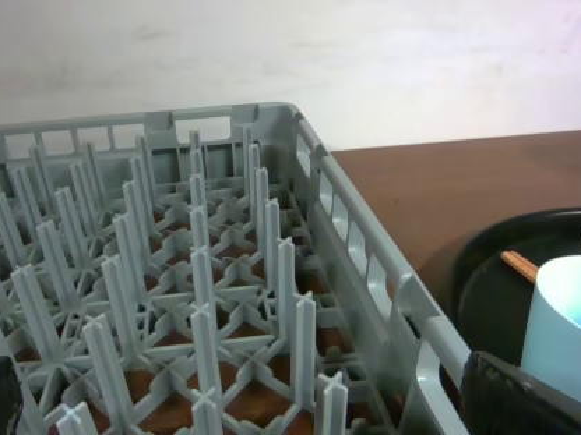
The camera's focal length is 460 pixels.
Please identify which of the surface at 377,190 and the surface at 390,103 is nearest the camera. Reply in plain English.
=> Measured from the camera, the closer of the surface at 377,190 and the surface at 390,103 is the surface at 377,190.
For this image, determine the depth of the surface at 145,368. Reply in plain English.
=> The estimated depth of the surface at 145,368 from the camera is 11.4 inches.
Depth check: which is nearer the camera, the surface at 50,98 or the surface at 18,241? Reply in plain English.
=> Weighing the surface at 50,98 against the surface at 18,241 for camera distance, the nearer is the surface at 18,241.
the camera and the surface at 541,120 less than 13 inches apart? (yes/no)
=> No
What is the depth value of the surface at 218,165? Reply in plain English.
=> The surface at 218,165 sits 20.6 inches from the camera.
